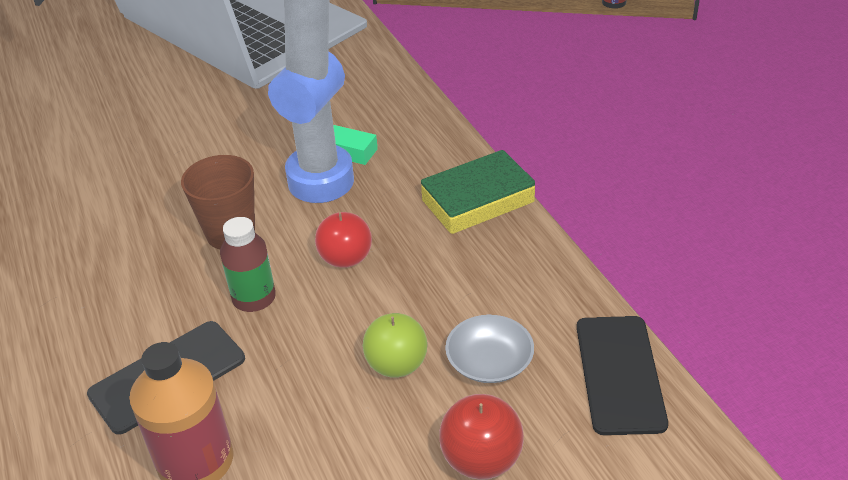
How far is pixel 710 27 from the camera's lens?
261.2 centimetres

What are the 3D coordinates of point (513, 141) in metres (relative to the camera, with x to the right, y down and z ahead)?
(0.207, -0.228, 2.279)

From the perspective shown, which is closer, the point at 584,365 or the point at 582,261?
the point at 584,365

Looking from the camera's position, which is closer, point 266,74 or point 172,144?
point 172,144

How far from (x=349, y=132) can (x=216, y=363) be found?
0.376 metres

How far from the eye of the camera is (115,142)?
49.79 inches

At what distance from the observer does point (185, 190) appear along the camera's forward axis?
1052mm

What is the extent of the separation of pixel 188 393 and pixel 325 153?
399 millimetres

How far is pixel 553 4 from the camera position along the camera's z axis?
271.6cm

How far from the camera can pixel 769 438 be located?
1.640m

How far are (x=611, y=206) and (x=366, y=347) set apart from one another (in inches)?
49.55

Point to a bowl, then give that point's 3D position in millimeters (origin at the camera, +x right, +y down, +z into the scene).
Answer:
(489,348), at (65, 107, 972)

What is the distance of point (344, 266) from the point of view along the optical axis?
1.055m

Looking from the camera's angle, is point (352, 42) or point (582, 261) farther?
point (352, 42)

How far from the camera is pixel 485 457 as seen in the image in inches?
32.42

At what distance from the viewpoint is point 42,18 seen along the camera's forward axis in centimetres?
151.5

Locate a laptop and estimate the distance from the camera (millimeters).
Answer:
(222,36), 1301 millimeters

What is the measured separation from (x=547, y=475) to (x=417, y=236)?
34.0 cm

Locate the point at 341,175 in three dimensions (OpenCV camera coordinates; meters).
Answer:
(-0.096, -0.075, 1.142)
